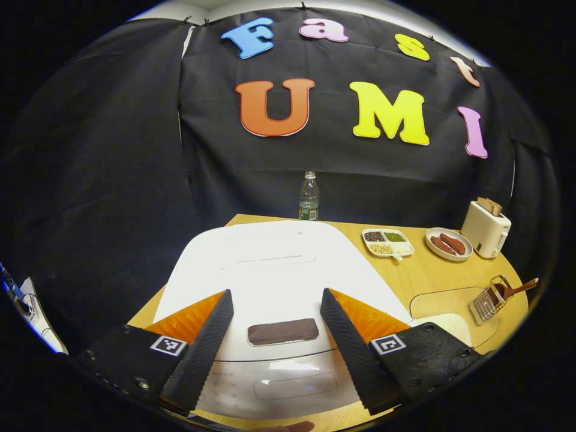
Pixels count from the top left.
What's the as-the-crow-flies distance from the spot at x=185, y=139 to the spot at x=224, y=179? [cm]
28.6 cm or so.
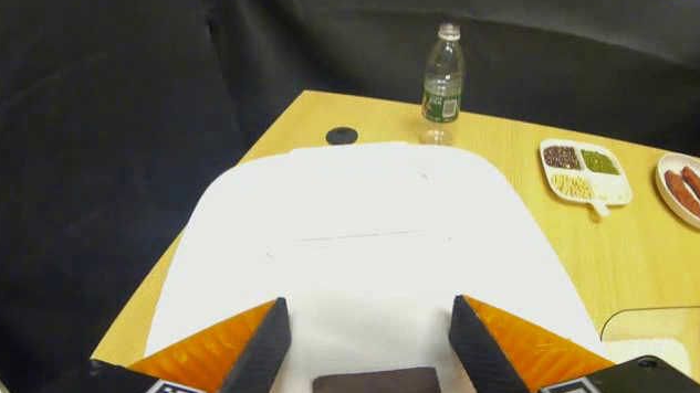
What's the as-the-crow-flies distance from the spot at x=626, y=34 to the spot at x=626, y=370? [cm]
73.2 cm or so.
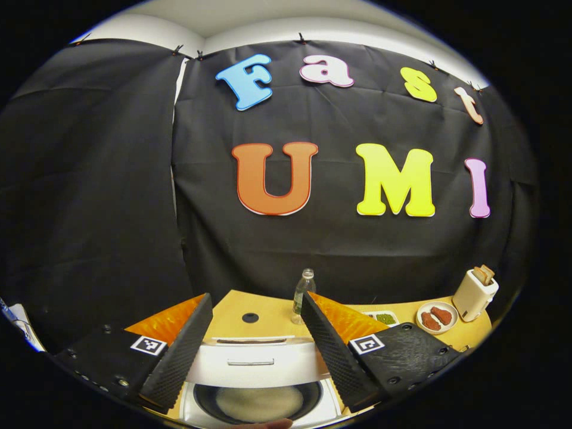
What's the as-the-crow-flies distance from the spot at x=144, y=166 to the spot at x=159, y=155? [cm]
8.9 cm or so.
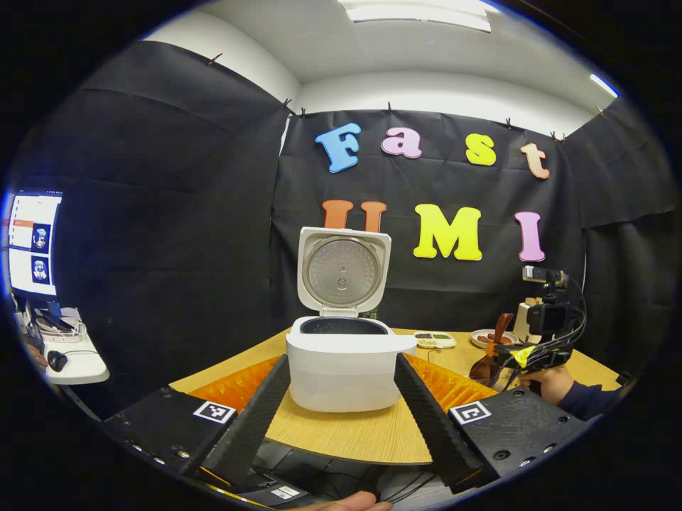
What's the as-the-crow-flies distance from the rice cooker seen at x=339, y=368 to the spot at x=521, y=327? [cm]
80.3 cm or so.
